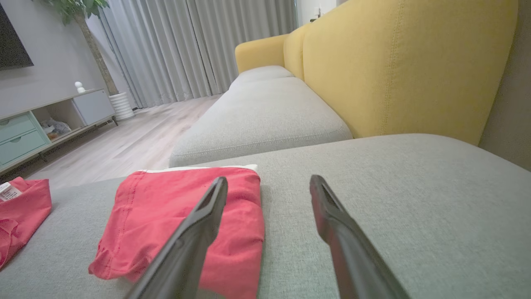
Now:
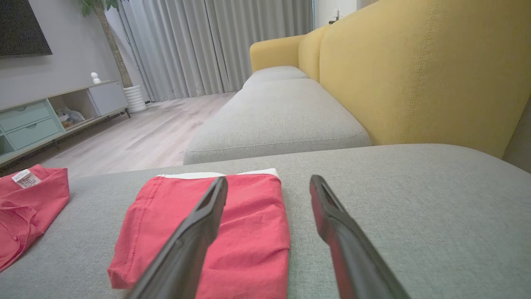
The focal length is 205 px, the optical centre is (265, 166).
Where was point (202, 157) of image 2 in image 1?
[187, 160]
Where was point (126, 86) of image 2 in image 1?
[112, 94]
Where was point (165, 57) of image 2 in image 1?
[150, 62]
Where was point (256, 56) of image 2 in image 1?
[241, 57]
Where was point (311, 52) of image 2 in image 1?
[295, 50]
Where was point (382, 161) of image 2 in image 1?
[356, 153]
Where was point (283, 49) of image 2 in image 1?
[268, 49]
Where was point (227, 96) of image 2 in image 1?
[214, 99]
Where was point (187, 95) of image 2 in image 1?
[175, 100]
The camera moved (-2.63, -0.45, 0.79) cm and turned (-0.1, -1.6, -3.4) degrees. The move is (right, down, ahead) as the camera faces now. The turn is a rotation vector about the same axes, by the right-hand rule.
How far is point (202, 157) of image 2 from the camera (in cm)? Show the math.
Match in image 1: (187, 160)
Lens distortion: small
Without the rotation = (187, 160) rotated by (0.1, 1.6, 3.4) degrees = (194, 155)
Disparity in x = 194 - 202 = -8 px, too small to triangulate
Depth: about 58.3 cm
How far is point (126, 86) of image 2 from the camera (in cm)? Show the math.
Match in image 1: (112, 94)
Lens distortion: small
Without the rotation = (112, 94) rotated by (0.1, 1.6, 3.4) degrees = (125, 86)
Disparity in x = 125 - 126 = -1 px, too small to triangulate
Depth: about 292.4 cm
